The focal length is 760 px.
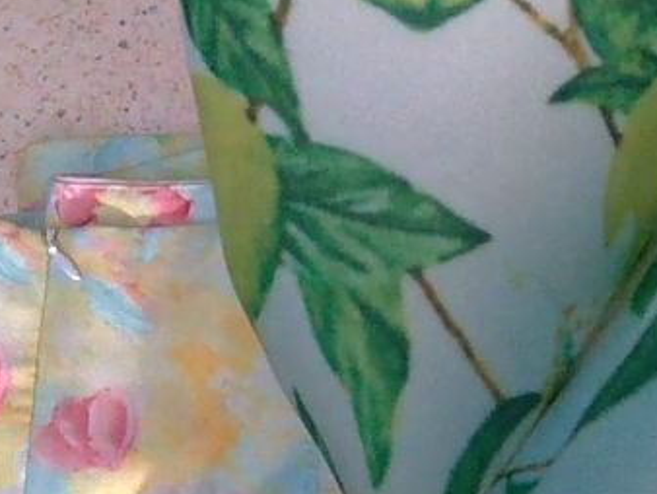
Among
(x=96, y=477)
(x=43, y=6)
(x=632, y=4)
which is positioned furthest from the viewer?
(x=43, y=6)

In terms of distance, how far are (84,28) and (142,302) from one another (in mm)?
134

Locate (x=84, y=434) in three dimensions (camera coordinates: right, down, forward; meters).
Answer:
(-0.086, 0.067, 0.278)

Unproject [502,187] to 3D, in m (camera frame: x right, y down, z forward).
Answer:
(0.013, -0.004, 0.055)

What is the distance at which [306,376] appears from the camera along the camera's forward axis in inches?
2.51

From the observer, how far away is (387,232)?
0.187 ft

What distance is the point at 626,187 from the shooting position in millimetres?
55

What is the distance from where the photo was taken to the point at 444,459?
60 millimetres

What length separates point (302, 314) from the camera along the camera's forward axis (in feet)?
0.20

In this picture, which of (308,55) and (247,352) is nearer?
(308,55)

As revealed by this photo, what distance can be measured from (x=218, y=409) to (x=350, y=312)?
0.23 metres

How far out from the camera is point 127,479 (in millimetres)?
278

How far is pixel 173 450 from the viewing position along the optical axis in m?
0.28

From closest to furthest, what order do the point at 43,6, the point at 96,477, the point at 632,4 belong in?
1. the point at 632,4
2. the point at 96,477
3. the point at 43,6

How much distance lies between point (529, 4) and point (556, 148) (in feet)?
0.03

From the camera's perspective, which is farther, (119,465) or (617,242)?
(119,465)

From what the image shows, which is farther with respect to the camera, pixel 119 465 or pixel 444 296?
pixel 119 465

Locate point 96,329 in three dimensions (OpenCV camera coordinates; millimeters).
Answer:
(-83, 30, 285)

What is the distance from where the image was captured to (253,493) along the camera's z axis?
0.893ft

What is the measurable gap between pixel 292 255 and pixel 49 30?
32.5 cm

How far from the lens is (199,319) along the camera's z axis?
11.29 inches

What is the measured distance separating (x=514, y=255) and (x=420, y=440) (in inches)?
0.66

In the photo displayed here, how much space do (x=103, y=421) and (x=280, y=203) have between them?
0.793ft
